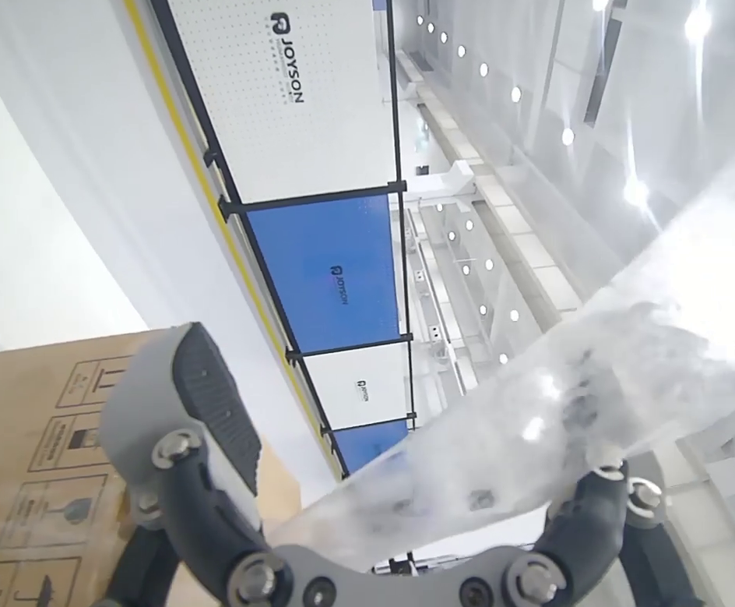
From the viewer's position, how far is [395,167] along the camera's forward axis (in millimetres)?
2401

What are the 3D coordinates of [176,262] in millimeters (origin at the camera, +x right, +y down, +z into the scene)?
(-903, -195, 1833)

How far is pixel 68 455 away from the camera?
0.19m

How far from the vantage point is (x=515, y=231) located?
32.902ft

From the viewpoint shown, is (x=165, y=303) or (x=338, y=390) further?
(x=338, y=390)

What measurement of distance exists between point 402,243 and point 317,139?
921mm

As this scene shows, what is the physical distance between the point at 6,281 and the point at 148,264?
1.44 metres

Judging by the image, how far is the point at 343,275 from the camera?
292.6 cm

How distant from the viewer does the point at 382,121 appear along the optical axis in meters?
2.22

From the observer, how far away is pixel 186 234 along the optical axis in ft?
6.45

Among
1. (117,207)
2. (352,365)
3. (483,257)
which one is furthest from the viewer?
(483,257)

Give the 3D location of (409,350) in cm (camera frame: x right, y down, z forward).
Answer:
(41.5, 45.1, 357.4)

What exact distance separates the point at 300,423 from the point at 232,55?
9.348 ft

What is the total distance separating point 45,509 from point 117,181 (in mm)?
1636

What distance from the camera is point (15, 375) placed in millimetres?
239

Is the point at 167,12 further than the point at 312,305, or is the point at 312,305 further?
the point at 312,305

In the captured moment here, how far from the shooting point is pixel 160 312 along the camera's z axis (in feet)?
5.33

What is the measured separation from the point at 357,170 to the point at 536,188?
913.3cm

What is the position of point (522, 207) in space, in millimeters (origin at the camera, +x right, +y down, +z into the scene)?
(4331, -2703, 10345)

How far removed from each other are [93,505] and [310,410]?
12.957ft

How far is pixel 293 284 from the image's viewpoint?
295.3cm

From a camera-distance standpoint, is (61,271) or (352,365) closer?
(61,271)

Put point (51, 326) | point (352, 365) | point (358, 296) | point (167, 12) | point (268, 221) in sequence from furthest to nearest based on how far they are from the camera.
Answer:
point (352, 365), point (358, 296), point (268, 221), point (167, 12), point (51, 326)
